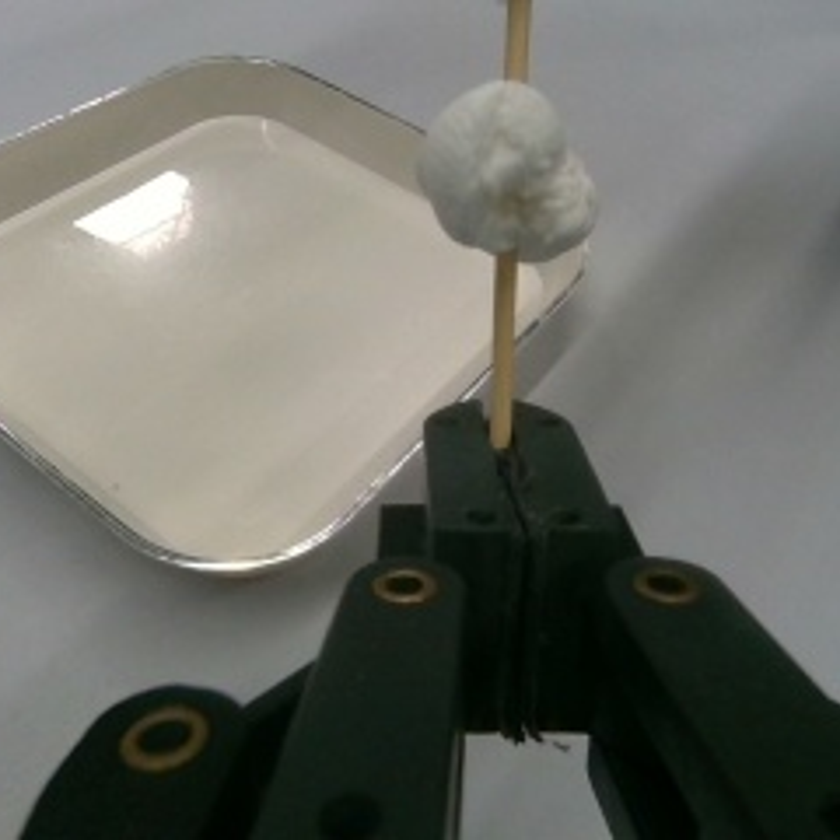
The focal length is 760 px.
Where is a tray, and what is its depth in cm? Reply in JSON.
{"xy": [180, 285], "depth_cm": 20.4}
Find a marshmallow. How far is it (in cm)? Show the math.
Position in the image: (502, 180)
Endpoints: (463, 98), (543, 258)
Apparent size = √((543 − 463)² + (258 − 98)²) = 179 px
Physical size ≈ 2.2 cm
Depth = focal length × physical size / apparent size = 760 × 2.2 / 179 = 9.3 cm
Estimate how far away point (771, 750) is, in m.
0.051
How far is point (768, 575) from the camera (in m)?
0.169
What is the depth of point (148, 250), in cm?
21.2
